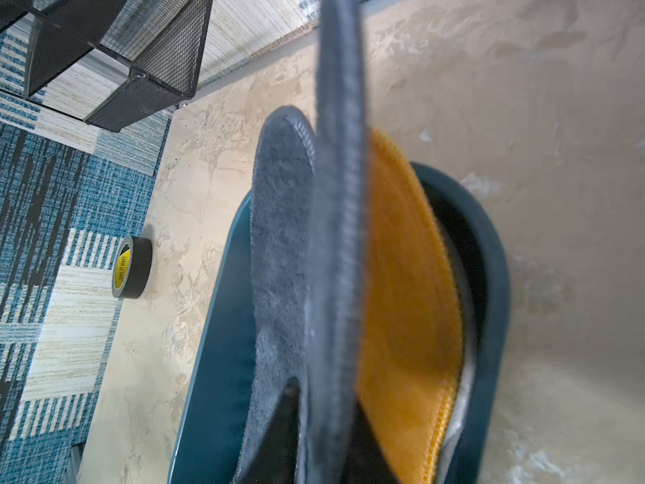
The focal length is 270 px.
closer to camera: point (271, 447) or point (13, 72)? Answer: point (271, 447)
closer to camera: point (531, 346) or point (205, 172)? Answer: point (531, 346)
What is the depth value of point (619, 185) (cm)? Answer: 11.8 cm
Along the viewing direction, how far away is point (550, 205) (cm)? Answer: 13.2 cm
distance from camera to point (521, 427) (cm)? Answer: 12.4 cm
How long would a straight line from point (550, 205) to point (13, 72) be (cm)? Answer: 74.7 cm
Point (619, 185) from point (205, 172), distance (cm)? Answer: 41.5 cm
